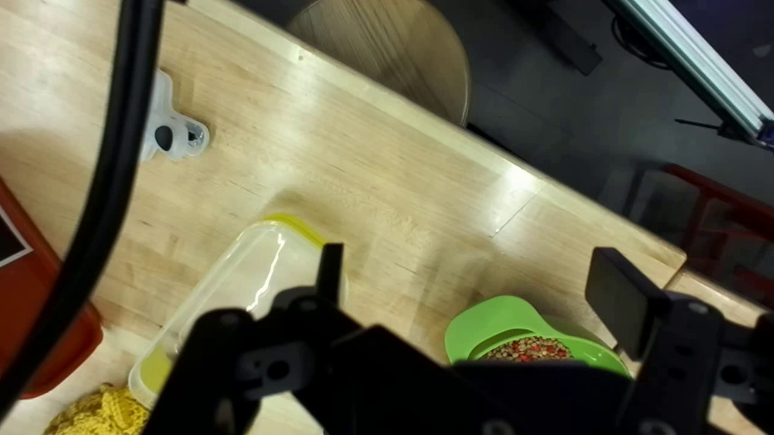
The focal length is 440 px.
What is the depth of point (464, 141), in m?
0.42
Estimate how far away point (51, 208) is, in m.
0.45
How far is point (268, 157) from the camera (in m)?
0.42
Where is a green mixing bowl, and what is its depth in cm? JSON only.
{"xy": [504, 321], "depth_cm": 38.6}
